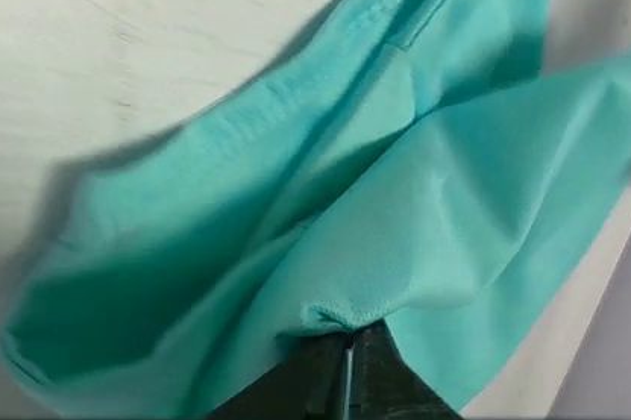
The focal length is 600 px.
end effector tip to the cloth at pixel <416, 191> distance: 4.9 cm
